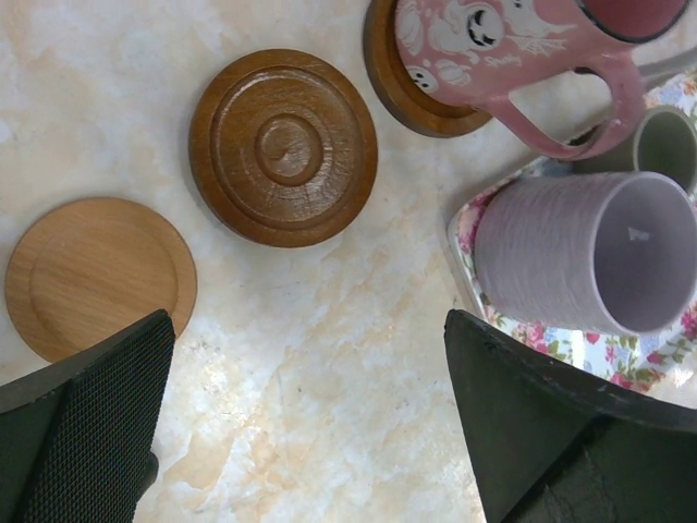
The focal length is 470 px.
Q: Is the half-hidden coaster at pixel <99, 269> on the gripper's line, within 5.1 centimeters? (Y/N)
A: N
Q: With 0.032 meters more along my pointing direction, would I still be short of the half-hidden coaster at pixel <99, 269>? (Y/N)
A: Y
